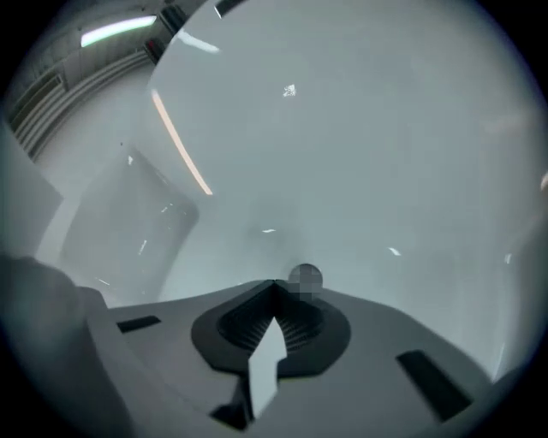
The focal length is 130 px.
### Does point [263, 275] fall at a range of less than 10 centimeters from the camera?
no

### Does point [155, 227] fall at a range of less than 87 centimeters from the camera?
yes

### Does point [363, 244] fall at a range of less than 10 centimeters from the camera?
no

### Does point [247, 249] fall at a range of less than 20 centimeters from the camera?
no

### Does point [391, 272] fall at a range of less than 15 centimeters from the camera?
no

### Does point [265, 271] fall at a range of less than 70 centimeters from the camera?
yes

